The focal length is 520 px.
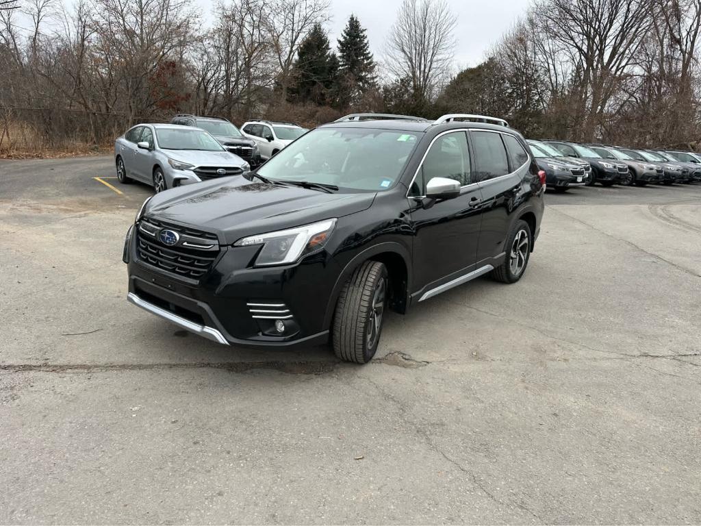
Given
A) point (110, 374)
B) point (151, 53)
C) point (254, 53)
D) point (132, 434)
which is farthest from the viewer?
point (254, 53)

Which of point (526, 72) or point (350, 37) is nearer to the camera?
point (526, 72)

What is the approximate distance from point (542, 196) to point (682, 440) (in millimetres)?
3927

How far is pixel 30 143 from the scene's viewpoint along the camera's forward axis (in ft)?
62.6

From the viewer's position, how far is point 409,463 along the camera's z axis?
2775 millimetres

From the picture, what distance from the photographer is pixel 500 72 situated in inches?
1478

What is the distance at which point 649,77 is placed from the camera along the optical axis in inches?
1421

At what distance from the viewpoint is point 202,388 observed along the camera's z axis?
3410 mm

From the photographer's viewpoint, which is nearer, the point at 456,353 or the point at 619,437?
the point at 619,437

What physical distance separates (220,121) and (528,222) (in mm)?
12464

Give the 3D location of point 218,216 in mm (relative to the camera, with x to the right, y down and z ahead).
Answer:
(-884, -314, 3463)

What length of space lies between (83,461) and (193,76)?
33.7 meters

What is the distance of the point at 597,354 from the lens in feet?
14.2

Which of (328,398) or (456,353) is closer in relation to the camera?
(328,398)

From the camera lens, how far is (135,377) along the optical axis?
11.5 feet

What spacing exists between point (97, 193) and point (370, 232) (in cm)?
934

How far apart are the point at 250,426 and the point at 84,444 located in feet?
2.90

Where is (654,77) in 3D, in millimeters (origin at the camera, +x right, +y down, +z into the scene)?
(21267, -12990, 36094)

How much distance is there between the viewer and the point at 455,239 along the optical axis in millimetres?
4562

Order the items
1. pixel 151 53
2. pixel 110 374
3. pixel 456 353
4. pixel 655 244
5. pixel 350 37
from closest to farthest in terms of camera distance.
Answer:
1. pixel 110 374
2. pixel 456 353
3. pixel 655 244
4. pixel 151 53
5. pixel 350 37

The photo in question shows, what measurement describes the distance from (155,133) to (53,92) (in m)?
15.7

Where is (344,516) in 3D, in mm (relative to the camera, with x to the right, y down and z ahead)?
(-27, 1164, 2369)

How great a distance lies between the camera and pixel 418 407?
333 centimetres
